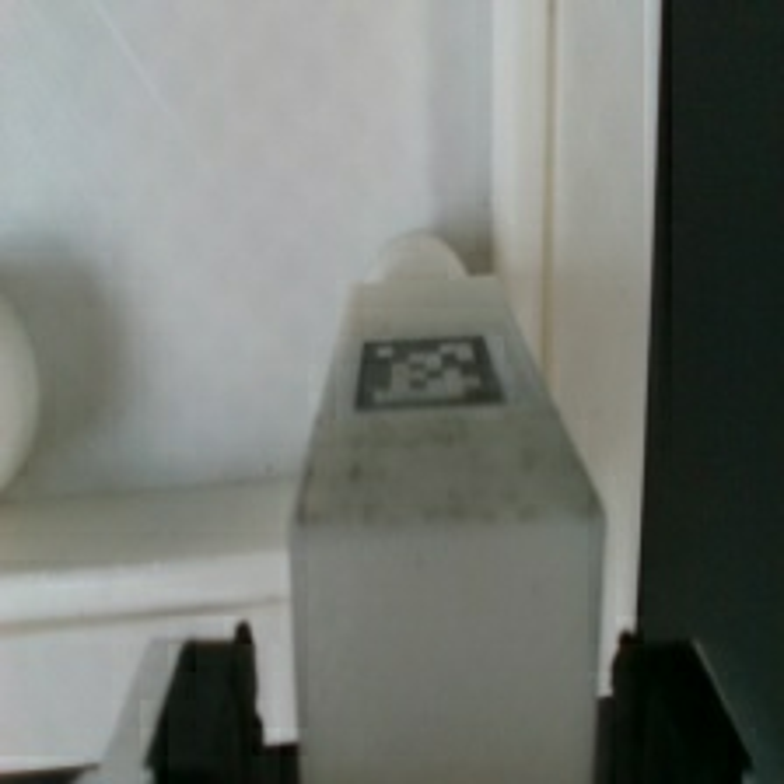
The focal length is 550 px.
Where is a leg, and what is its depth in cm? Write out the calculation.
Pixel: (439, 491)
Edges: (295, 511), (600, 511)
Apparent span = 600 − 295 = 305 px
Real span ≈ 3.0 cm
Depth = focal length × real span ÷ apparent span = 550 × 3.0 ÷ 305 = 5.4 cm
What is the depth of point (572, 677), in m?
0.052
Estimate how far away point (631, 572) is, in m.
0.126
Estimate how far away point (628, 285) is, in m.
0.116
